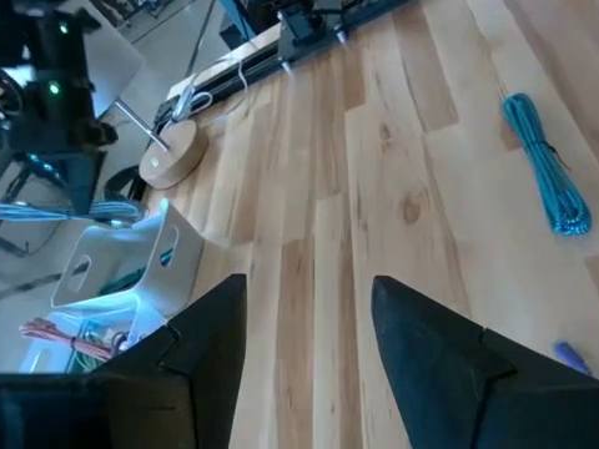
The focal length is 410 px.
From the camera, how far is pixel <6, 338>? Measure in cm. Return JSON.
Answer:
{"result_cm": 249.1}
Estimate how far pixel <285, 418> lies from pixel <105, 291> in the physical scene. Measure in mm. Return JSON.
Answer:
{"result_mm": 378}
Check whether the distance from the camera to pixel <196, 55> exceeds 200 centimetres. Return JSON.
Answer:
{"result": true}
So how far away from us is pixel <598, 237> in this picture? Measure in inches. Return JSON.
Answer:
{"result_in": 12.6}
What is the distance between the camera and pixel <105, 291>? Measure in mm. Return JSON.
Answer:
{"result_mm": 599}
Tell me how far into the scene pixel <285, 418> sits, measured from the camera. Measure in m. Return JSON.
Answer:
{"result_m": 0.361}
